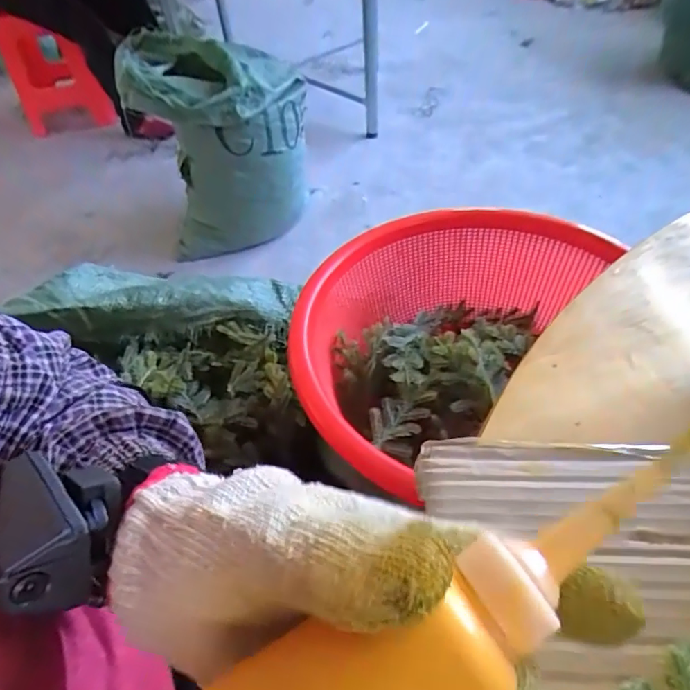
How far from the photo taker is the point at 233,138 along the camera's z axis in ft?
4.184

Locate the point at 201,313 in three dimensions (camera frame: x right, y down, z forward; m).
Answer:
(-0.198, -0.043, 0.701)

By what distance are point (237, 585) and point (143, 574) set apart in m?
0.050

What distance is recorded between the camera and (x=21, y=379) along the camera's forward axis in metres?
0.272

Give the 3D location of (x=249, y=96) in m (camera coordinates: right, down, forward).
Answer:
(-0.229, -0.597, 1.222)

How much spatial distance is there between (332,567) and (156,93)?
1.322 meters

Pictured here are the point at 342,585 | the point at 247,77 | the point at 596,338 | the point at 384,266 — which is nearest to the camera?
the point at 342,585

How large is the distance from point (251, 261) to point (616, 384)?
1.325 m

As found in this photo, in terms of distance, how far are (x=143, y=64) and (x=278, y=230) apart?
0.533 metres

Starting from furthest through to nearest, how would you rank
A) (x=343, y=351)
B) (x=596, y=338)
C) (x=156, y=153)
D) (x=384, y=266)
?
(x=156, y=153)
(x=384, y=266)
(x=343, y=351)
(x=596, y=338)

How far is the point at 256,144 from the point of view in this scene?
1295mm

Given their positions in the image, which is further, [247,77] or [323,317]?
[247,77]

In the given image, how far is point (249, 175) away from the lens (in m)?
1.367

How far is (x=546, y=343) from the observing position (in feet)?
1.099

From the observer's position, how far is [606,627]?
15.3cm

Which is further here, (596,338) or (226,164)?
(226,164)

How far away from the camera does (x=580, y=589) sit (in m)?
0.155

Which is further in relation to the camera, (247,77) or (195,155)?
(195,155)

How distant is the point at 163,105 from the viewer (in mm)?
1207

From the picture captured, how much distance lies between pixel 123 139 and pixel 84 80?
0.368 metres

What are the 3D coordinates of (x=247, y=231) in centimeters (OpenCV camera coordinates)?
(-28.9, -33.8, 150.9)

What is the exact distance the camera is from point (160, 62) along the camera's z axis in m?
1.290

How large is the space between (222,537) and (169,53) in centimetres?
147.5
